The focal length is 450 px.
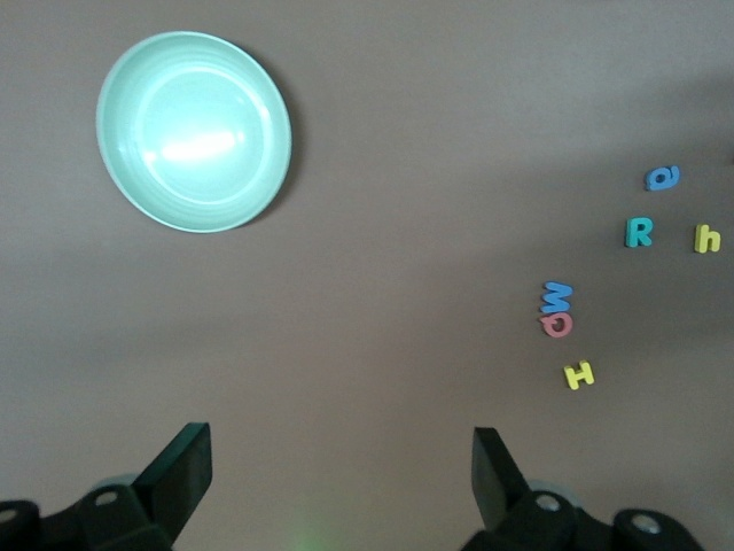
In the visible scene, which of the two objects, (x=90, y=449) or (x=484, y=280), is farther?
(x=90, y=449)

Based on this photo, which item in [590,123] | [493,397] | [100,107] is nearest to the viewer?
[100,107]

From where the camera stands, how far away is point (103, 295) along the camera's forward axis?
1.738ft

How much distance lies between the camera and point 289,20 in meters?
0.454

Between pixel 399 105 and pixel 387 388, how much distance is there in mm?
339

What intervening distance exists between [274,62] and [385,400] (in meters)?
0.415

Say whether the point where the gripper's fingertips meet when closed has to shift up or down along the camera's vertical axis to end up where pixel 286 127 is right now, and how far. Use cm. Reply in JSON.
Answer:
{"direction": "up", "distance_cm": 21.9}

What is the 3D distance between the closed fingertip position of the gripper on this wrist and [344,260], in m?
0.368

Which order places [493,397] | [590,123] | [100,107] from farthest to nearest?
[493,397]
[590,123]
[100,107]

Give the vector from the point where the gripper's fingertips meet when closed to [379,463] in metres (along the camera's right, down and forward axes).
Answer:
(0.022, 0.184, 0.433)

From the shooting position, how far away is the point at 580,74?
471mm

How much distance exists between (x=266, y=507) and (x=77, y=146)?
0.513 metres

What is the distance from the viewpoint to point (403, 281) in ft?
1.739

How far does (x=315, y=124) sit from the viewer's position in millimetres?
481

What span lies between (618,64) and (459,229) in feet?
0.784

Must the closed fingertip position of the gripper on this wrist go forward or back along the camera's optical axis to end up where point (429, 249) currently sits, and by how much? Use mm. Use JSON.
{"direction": "forward", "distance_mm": 356}

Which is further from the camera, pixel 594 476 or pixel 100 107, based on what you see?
pixel 594 476

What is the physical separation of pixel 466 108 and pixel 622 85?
170mm

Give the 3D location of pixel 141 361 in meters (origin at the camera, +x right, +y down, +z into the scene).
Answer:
(-0.286, 0.101, 0.553)

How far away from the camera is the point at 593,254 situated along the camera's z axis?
525 mm

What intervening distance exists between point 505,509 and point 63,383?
0.620 meters

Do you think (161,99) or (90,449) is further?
(90,449)

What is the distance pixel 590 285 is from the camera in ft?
1.755

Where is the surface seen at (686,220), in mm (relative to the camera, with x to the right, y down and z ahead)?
(370, -70, 516)

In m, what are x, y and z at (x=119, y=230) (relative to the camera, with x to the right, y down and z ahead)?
(-0.289, -0.058, 0.510)

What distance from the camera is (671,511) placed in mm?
624

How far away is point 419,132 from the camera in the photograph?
0.485 metres
